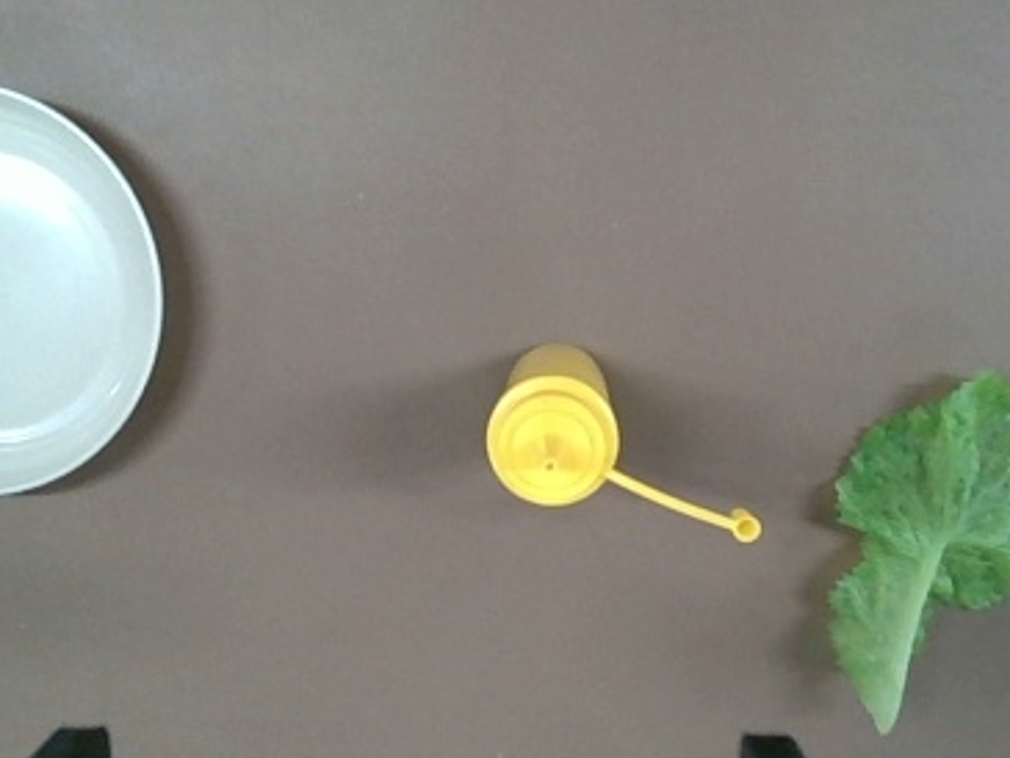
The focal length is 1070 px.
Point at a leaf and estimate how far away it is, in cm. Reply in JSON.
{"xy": [969, 521], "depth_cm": 49.6}
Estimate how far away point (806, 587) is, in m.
0.530
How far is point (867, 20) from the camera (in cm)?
49.0
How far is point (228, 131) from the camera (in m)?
0.516
